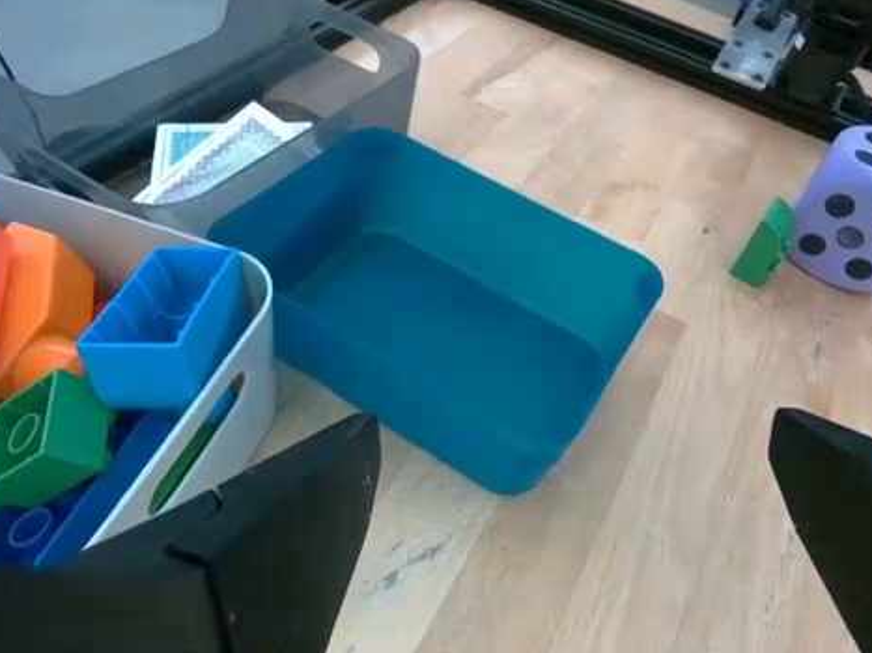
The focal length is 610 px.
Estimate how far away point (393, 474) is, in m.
0.28
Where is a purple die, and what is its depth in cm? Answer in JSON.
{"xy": [871, 206], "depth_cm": 37.5}
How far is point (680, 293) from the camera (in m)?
0.38
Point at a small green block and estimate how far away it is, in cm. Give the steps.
Position in the image: (764, 245)
Edges: (745, 282), (790, 209)
Apparent span = √((790 − 745)² + (282 − 209)²) = 86 px
Actual span ≈ 5.7 cm
Depth = focal length × actual span ÷ apparent span = 610 × 5.7 ÷ 86 = 40.4 cm
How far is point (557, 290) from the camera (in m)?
0.34
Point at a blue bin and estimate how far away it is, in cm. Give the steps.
Position in the image: (456, 357)
Edges: (352, 401), (487, 178)
Apparent span = √((487 − 352)² + (401 − 178)²) = 261 px
Actual span ≈ 13.4 cm
Depth = focal length × actual span ÷ apparent span = 610 × 13.4 ÷ 261 = 31.3 cm
